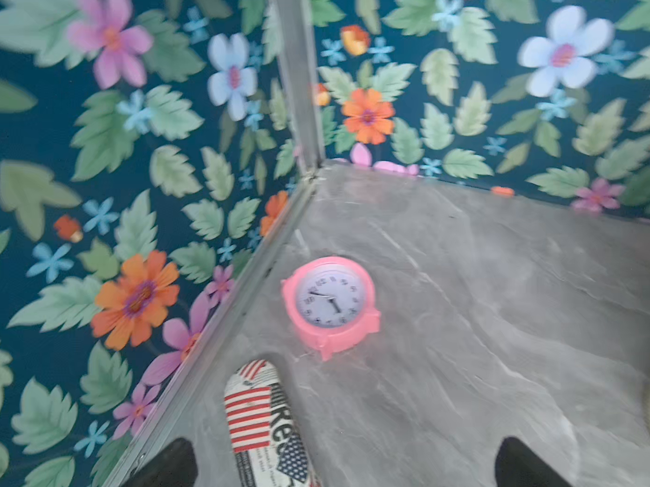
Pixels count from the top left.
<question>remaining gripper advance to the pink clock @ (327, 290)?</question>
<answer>27.2 cm</answer>
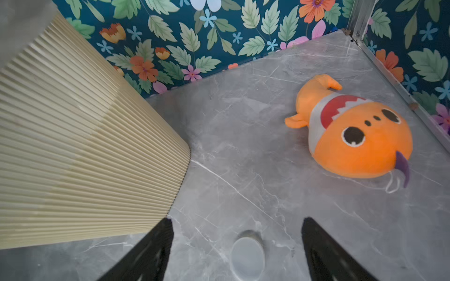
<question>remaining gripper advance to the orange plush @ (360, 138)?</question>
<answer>10.7 cm</answer>
